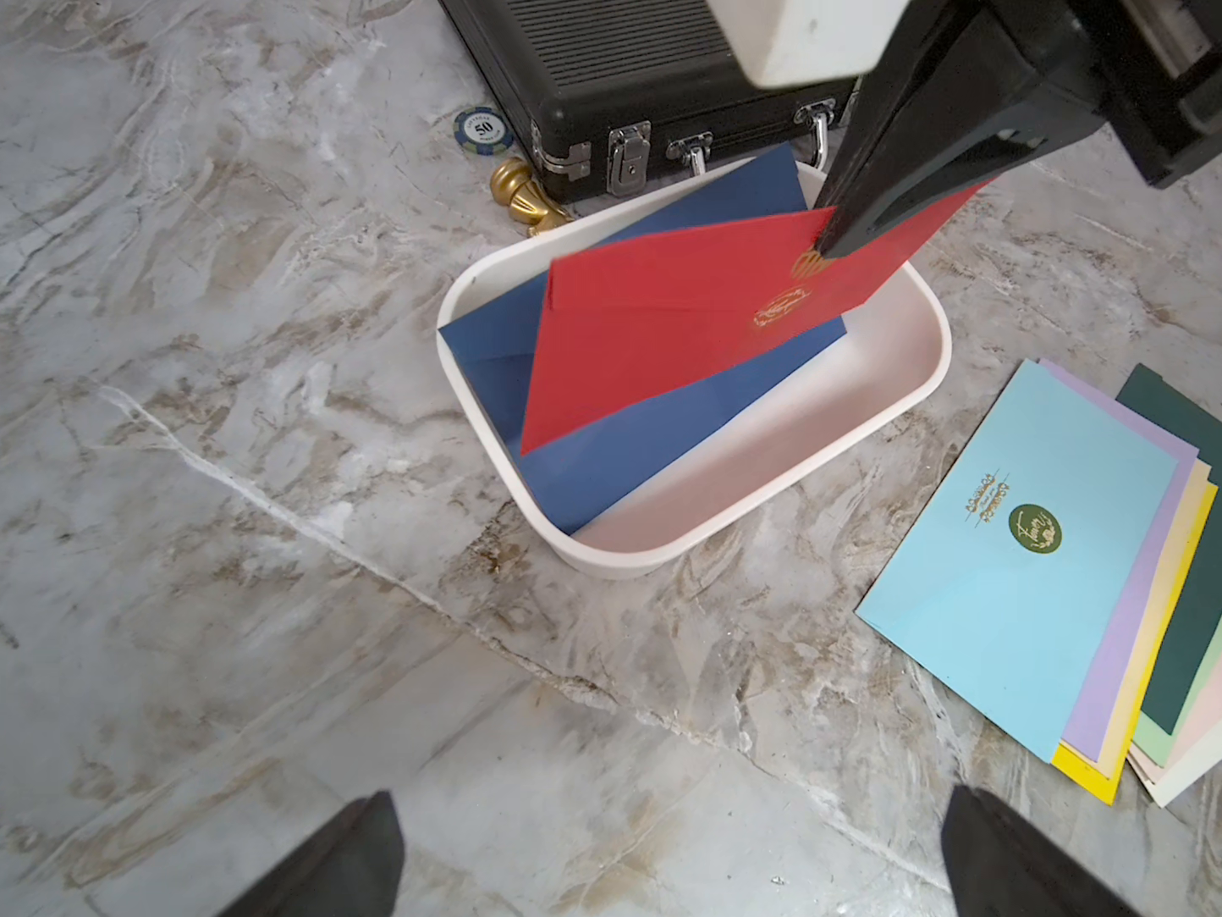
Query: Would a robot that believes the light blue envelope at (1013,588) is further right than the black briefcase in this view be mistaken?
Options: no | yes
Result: no
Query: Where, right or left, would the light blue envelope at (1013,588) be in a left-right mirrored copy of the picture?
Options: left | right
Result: left
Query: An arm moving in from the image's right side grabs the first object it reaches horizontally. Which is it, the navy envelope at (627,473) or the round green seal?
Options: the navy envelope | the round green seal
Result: the round green seal
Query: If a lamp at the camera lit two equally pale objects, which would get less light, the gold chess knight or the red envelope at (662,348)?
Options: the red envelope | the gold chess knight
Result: the gold chess knight
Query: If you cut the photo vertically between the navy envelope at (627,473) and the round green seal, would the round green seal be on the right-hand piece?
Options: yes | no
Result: yes
